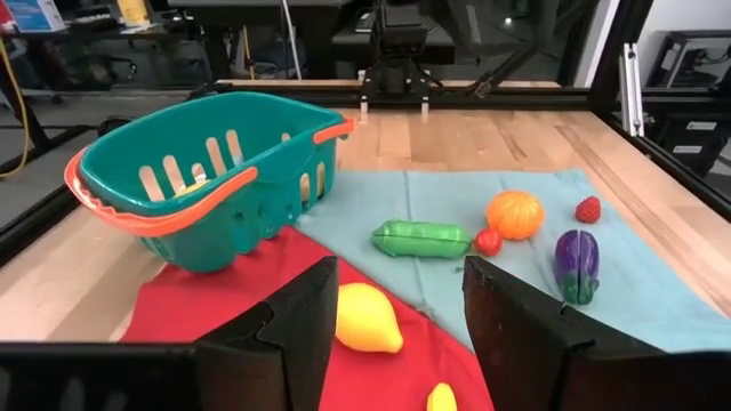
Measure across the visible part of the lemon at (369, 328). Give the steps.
True size ≈ 4.3 cm
Edge pixels: (368, 352), (371, 286)
Size in the image = √((371 − 368)² + (352 − 286)²) = 66 px
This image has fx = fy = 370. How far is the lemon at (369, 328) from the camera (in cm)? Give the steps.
Distance = focal length × true size ÷ size in the image = 370 × 4.3 ÷ 66 = 24.1 cm
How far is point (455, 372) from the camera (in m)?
0.237
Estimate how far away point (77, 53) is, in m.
3.180
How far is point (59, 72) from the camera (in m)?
3.162
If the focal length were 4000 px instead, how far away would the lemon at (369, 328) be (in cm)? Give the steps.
Distance = focal length × true size ÷ size in the image = 4000 × 4.3 ÷ 66 = 260.6 cm
